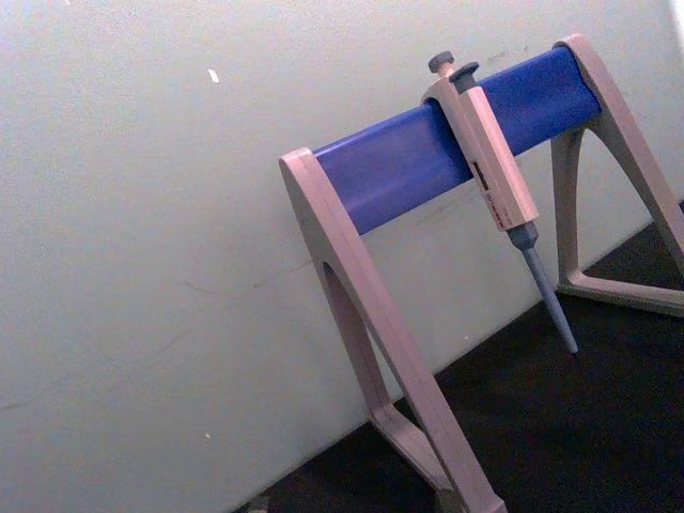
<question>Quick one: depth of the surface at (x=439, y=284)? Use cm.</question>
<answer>Approx. 43.2 centimeters.</answer>
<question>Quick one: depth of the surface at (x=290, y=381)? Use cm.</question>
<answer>Approx. 41.2 centimeters.</answer>
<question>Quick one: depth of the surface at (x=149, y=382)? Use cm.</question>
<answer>Approx. 37.2 centimeters.</answer>
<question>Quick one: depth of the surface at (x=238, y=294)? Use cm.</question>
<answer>Approx. 38.0 centimeters.</answer>
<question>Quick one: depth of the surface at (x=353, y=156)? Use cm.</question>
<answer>Approx. 21.3 centimeters.</answer>
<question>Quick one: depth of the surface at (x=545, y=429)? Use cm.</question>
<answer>Approx. 27.7 centimeters.</answer>
